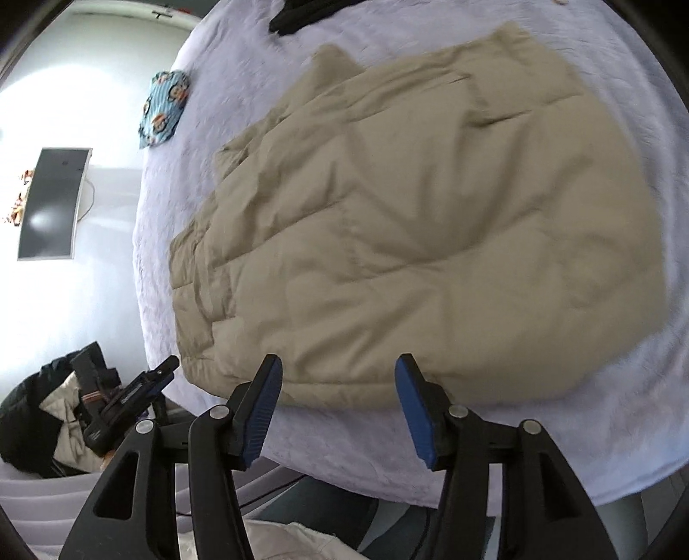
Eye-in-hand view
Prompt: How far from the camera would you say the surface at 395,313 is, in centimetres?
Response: 19 cm

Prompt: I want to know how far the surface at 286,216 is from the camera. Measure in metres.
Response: 0.22 m

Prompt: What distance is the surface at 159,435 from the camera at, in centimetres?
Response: 6 cm

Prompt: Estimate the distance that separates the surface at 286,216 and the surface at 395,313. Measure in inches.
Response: 5 in

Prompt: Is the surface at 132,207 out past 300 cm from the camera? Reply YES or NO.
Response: NO

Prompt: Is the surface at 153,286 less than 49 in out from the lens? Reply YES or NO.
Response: YES

